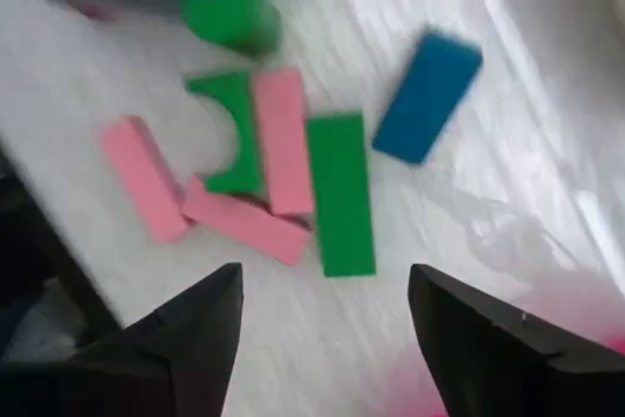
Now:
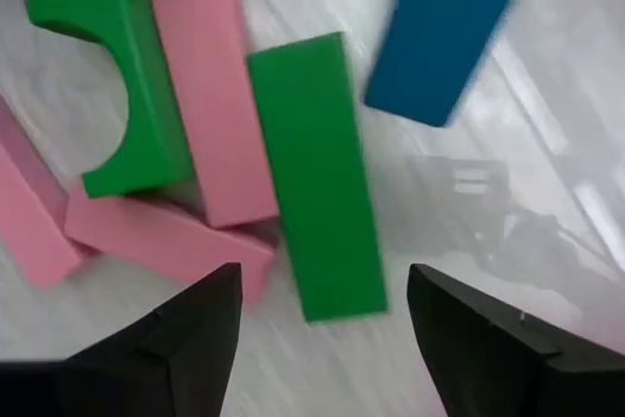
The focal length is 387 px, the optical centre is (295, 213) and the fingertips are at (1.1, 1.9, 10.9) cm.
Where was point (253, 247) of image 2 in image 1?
[296, 229]
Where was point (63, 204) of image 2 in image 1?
[178, 193]
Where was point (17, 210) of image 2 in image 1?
[151, 195]
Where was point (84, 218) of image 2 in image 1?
[195, 203]
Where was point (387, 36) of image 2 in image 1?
[390, 108]
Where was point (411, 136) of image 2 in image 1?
[399, 167]
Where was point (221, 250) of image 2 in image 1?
[277, 229]
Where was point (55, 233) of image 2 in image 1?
[173, 210]
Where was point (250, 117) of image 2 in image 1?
[303, 154]
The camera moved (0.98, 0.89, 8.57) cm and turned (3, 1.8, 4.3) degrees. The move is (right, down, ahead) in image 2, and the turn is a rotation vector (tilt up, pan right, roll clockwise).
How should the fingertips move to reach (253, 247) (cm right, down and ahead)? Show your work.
Same point in image 1: (296, 229)
Lens distortion: small
Corrected for the turn = (296, 229) rotated by (-3, -1.8, -4.3) degrees = (286, 250)
Parallax in x = 286 − 253 = 33 px
Pixels from centre = 286 − 295 = -9 px
Depth = (focal length × move right − pixels from centre × move ahead) ÷ parallax = (387 × 0.98 − (-9) × 8.57) ÷ 33 = (379.26 − (-77.13)) ÷ 33 = 456.39 ÷ 33 = 13.8 cm
Right of the camera = (x − centre x) × depth ÷ focal length = (253 − 295) × 13.8 ÷ 387 = -1.5 cm
Down from the camera = (y − centre y) × depth ÷ focal length = (247 − 213) × 13.8 ÷ 387 = 1.2 cm
Offset = (right, down, depth) − fingertips = (-1.5, 1.2, 13.8) − (1.1, 1.9, 10.9) = (-2.6, -0.7, 2.9) cm
If I closed now, would that point be between the fingertips? no
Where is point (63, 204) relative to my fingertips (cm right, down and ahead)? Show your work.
Same point in image 1: (178, 193)
Lens distortion: small
Corrected for the turn = (178, 193) rotated by (-3, -1.8, -4.3) degrees = (164, 223)
Parallax in x = 164 − 63 = 101 px
Pixels from centre = 164 − 295 = -131 px
Depth = (focal length × move right − pixels from centre × move ahead) ÷ parallax = (387 × 0.98 − (-131) × 8.57) ÷ 101 = (379.26 − (-1122.67)) ÷ 101 = 1501.93 ÷ 101 = 14.9 cm
Right of the camera = (x − centre x) × depth ÷ focal length = (63 − 295) × 14.9 ÷ 387 = -8.9 cm
Down from the camera = (y − centre y) × depth ÷ focal length = (204 − 213) × 14.9 ÷ 387 = -0.3 cm
Offset = (right, down, depth) − fingertips = (-8.9, -0.3, 14.9) − (1.1, 1.9, 10.9) = (-10.0, -2.2, 4.0) cm
If I closed now, would that point be between the fingertips? no
